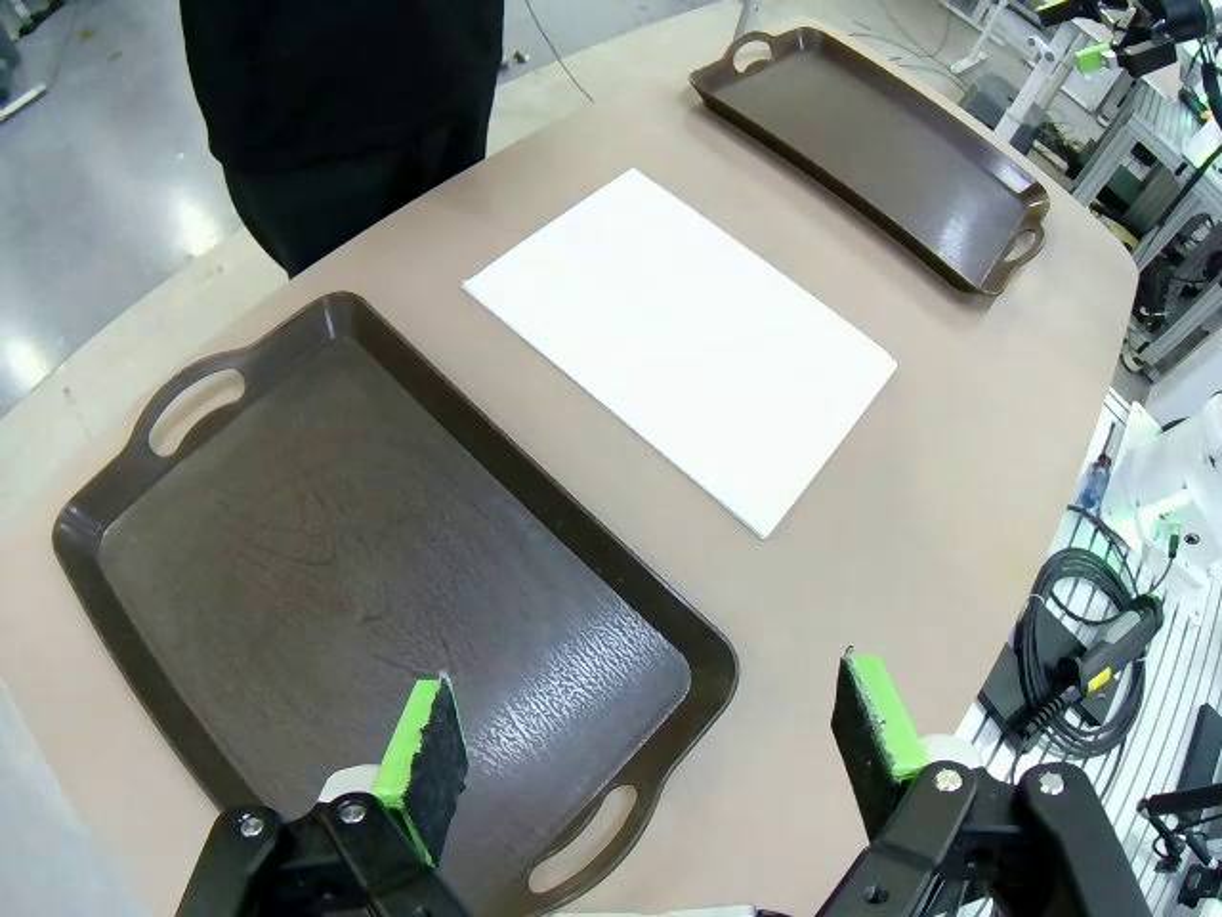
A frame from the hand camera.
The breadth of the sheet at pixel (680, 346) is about 295 mm.
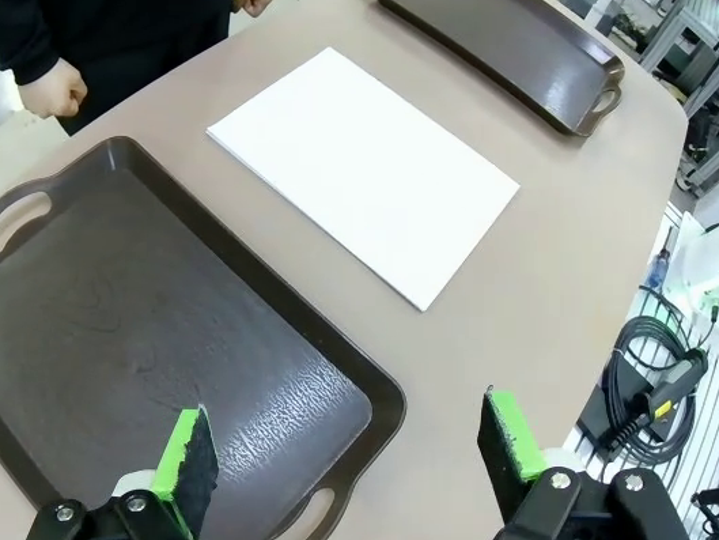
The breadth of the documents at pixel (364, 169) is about 296 mm.
